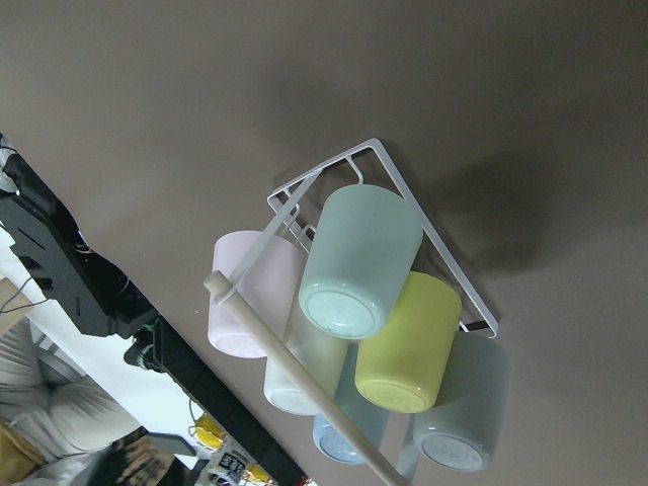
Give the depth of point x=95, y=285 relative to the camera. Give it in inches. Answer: 26.7 in
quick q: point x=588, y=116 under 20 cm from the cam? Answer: No
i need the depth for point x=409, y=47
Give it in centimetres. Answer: 33.6 cm
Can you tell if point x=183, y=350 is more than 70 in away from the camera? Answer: No
